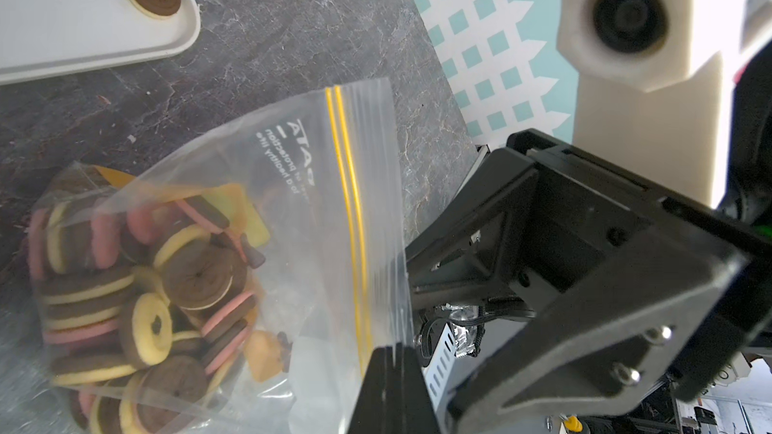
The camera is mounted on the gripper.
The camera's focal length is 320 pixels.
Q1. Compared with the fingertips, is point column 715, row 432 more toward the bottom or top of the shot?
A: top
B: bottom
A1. B

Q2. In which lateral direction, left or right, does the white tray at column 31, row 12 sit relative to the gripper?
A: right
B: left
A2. B

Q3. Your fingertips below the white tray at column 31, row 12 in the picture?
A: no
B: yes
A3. B

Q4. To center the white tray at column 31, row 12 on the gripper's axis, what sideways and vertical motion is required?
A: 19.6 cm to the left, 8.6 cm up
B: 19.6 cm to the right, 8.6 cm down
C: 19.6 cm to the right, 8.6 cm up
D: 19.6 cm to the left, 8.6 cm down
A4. A

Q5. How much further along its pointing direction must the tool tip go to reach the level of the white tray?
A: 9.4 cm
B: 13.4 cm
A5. B

